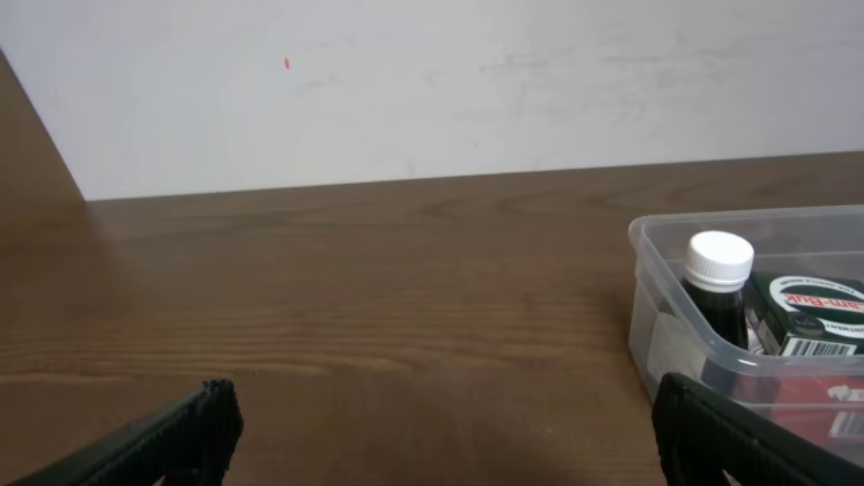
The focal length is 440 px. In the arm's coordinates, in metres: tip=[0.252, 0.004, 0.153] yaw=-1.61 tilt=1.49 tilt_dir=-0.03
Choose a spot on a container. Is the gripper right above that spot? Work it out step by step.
Container: at (802, 390)
Going straight down, the gripper lands: below the picture
Error right in the picture ~ 0.160 m
Error up in the picture ~ 0.070 m
Picture right, in the arm's axes = (cos(yaw), sin(yaw)) = (cos(-1.61), sin(-1.61)) = (-0.039, -0.999)
Picture up, in the arm's axes = (-sin(yaw), cos(yaw)) = (0.999, -0.039)
Move = error right * picture right + error up * picture up = 0.160 * (-0.039, -0.999) + 0.070 * (0.999, -0.039) = (0.064, -0.163) m
Goal = tip + move = (0.252, 0.004) + (0.064, -0.163) = (0.316, -0.159) m
Distance to move = sqrt(0.064**2 + (-0.163)**2) = 0.175 m
Lined up (within 0.02 m)? 0.175 >= 0.02, so no
